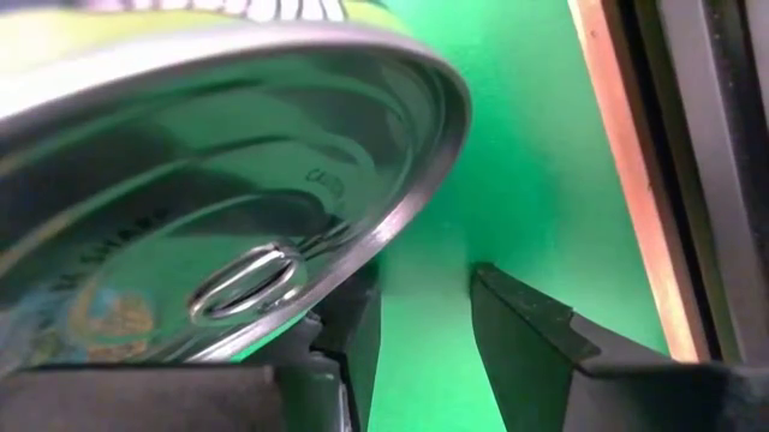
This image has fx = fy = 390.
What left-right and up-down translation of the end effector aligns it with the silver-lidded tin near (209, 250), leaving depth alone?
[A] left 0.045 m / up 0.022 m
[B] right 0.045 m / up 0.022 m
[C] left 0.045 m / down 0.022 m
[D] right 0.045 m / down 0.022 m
A
